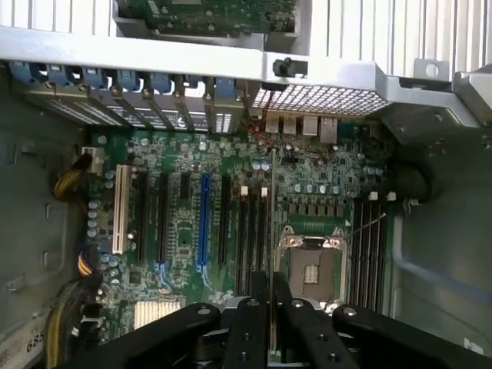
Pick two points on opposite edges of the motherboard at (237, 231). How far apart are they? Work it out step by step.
True size ≈ 27.4 cm
Opposite edges: (86, 235), (353, 228)
Size in pixels = √((353 - 86)² + (235 - 228)²) = 267 px
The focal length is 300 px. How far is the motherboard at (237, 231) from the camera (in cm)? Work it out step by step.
Distance from the camera = focal length · true size / size in pixels = 300 · 27.4 / 267 = 30.8 cm
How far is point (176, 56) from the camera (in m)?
0.161
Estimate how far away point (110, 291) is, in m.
0.303
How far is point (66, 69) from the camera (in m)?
0.184
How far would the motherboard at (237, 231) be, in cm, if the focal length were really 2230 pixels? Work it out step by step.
Distance from the camera = focal length · true size / size in pixels = 2230 · 27.4 / 267 = 228.8 cm
